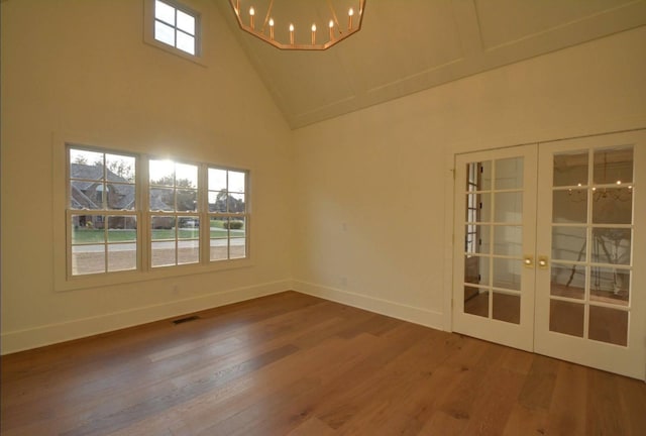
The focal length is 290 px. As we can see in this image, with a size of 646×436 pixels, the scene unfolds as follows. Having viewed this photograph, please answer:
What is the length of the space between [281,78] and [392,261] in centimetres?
342

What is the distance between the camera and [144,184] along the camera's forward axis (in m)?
3.71

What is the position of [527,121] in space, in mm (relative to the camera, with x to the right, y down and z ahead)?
(2101, -991, 2975)

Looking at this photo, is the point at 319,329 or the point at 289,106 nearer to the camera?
the point at 319,329

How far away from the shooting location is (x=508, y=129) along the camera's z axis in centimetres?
308

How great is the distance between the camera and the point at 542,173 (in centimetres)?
290

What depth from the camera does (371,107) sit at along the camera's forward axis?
423 cm

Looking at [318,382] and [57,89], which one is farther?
[57,89]

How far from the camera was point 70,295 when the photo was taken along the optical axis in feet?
10.5

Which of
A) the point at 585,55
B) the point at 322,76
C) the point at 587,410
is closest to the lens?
the point at 587,410

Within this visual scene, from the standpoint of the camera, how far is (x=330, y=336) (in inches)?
130

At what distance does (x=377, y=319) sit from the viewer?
12.7 ft

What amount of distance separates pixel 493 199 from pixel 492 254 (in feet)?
2.01

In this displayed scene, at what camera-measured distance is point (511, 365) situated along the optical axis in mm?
2684

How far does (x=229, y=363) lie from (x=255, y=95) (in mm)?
4068

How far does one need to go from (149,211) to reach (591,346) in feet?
16.4

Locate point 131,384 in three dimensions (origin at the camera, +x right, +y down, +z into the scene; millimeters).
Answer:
(-1554, 1349, 2352)

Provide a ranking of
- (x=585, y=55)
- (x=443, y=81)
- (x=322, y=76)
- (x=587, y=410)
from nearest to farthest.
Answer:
(x=587, y=410) → (x=585, y=55) → (x=443, y=81) → (x=322, y=76)

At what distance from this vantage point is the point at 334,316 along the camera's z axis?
3.98 metres

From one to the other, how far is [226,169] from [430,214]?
3.13m

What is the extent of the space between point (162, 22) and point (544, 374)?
19.4 ft

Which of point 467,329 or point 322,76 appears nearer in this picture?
point 467,329

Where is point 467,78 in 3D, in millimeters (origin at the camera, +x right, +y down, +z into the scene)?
(1676, -1618, 3350)
